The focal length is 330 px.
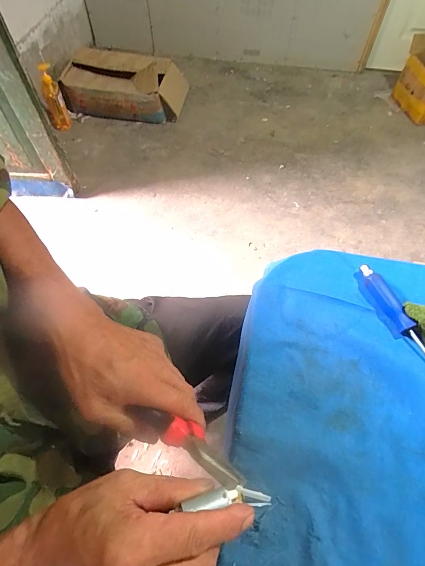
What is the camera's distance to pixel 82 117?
159.3 centimetres

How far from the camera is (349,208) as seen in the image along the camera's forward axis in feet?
4.332

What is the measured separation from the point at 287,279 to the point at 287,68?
220.3cm

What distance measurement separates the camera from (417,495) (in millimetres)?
295

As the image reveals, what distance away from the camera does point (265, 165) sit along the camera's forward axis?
1.451 m

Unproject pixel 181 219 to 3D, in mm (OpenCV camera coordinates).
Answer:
(-124, -254, 1309)

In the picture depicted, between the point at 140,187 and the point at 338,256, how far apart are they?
1.120 meters

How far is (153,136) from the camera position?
62.04 inches

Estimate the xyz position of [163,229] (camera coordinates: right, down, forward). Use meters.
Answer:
(-0.196, -0.213, 1.294)

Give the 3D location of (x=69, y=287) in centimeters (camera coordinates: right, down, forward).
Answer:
(-14.5, 0.5, 33.1)

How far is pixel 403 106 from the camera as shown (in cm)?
171.9

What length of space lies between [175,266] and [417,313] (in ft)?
3.316

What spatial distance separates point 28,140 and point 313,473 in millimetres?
1274

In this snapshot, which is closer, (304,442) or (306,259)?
(304,442)

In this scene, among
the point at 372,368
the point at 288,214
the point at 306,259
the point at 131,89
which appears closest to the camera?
the point at 372,368

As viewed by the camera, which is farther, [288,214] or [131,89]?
[131,89]

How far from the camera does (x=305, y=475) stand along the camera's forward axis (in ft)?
0.991

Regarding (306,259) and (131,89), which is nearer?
(306,259)

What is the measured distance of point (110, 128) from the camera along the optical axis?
1.577 m

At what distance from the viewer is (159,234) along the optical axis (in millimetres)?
1300

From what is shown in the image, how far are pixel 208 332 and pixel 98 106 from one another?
4.983 ft

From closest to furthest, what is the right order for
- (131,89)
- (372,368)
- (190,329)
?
(372,368)
(190,329)
(131,89)

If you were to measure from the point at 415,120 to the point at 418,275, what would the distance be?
1632 mm
